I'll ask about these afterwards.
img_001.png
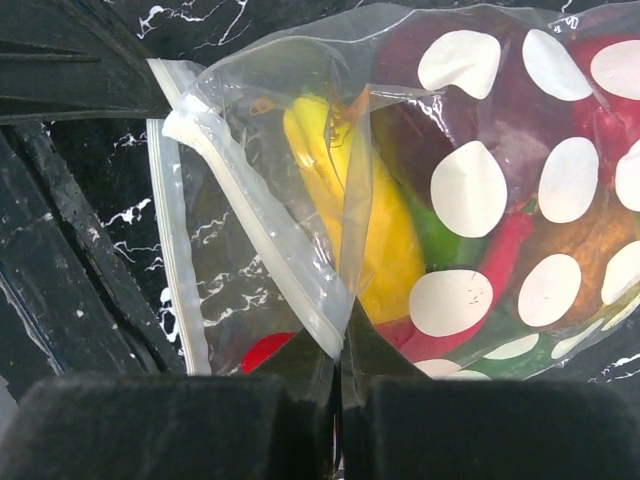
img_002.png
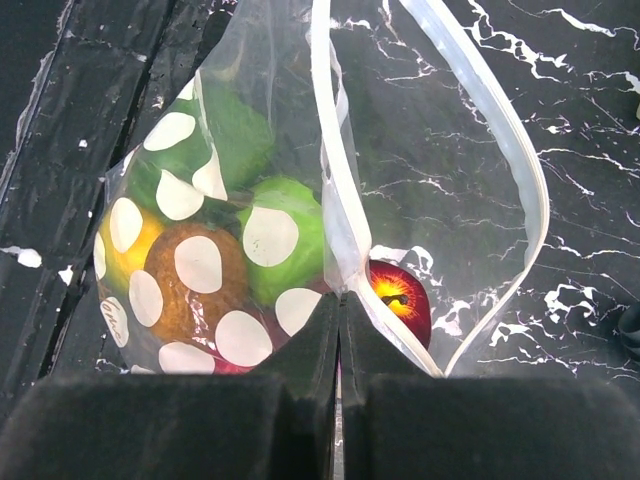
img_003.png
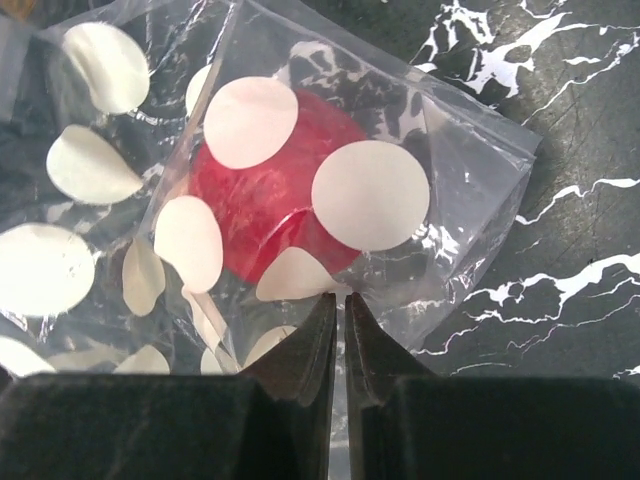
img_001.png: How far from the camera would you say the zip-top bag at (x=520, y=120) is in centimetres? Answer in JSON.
{"answer_cm": 14.3}

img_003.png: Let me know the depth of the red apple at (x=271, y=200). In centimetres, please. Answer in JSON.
{"answer_cm": 13.9}

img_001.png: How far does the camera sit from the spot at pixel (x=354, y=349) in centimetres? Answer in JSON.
{"answer_cm": 9.3}

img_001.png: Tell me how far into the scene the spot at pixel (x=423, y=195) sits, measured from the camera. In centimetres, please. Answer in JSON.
{"answer_cm": 14.4}

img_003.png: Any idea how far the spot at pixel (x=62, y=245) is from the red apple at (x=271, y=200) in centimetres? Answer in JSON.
{"answer_cm": 7.5}

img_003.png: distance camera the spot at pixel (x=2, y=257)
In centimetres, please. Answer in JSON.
{"answer_cm": 14.8}

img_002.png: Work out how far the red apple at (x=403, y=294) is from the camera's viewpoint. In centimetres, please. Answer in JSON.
{"answer_cm": 22.1}

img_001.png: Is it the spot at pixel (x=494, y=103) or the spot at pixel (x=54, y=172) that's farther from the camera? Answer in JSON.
{"answer": "spot at pixel (x=54, y=172)"}

